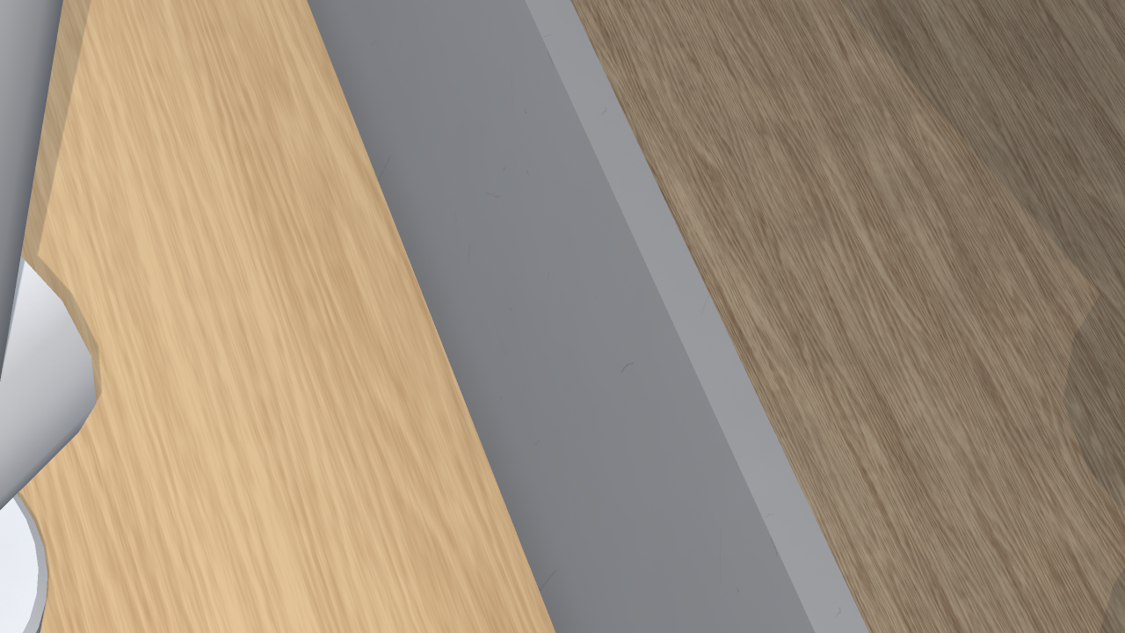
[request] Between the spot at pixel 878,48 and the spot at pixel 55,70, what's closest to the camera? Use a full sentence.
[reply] Between the spot at pixel 878,48 and the spot at pixel 55,70, the one that comes first in depth is the spot at pixel 55,70.
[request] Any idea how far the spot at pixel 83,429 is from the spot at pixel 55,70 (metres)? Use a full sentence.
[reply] Taking depth into account, the spot at pixel 83,429 and the spot at pixel 55,70 are 0.21 meters apart.
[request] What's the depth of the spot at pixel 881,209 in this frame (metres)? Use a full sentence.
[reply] In this image, the depth of the spot at pixel 881,209 is roughly 2.20 meters.
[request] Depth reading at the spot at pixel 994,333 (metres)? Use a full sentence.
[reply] The spot at pixel 994,333 is at a depth of 2.14 meters.
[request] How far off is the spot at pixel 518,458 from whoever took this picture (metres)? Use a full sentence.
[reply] The image puts the spot at pixel 518,458 at a depth of 1.07 meters.
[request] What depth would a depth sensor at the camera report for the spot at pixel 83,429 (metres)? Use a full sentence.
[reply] From where the picture was taken, the spot at pixel 83,429 is about 1.06 meters away.
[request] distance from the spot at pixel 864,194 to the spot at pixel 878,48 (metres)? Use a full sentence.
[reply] Going straight from the spot at pixel 864,194 to the spot at pixel 878,48 covers 0.20 meters.
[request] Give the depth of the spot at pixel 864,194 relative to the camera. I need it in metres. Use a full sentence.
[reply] The distance between the lens and the spot at pixel 864,194 is 2.20 meters.
